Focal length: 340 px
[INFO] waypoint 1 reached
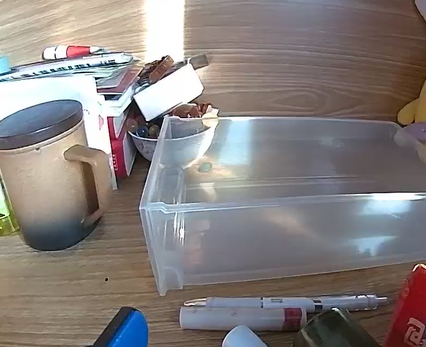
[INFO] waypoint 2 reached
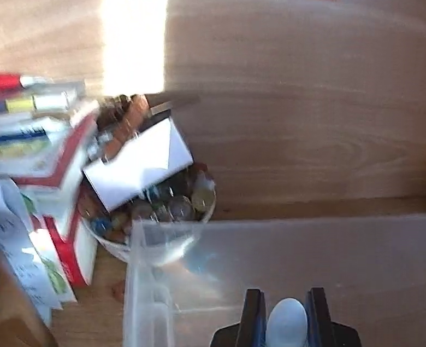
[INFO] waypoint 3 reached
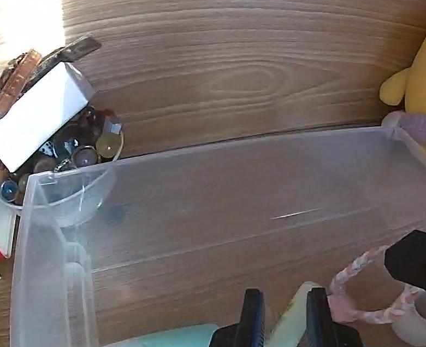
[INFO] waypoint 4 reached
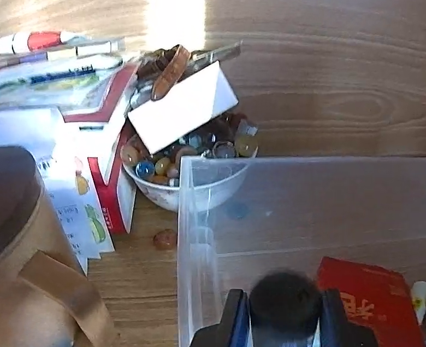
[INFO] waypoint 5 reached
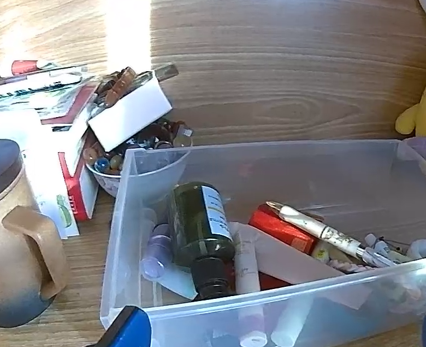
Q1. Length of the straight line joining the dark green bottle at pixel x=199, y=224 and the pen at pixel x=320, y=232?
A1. 90 millimeters.

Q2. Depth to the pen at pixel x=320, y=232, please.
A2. 235 millimeters.

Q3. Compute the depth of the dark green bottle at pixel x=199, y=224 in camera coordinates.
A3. 214 millimeters.

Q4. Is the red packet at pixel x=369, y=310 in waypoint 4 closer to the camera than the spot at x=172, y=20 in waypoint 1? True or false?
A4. True.

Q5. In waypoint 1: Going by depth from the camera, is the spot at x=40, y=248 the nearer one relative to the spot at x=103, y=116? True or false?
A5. True.

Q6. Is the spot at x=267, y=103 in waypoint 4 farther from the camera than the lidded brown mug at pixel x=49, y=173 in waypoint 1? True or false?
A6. True.

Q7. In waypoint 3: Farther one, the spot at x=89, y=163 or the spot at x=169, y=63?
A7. The spot at x=169, y=63.

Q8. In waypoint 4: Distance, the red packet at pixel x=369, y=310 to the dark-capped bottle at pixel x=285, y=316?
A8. 72 millimeters.

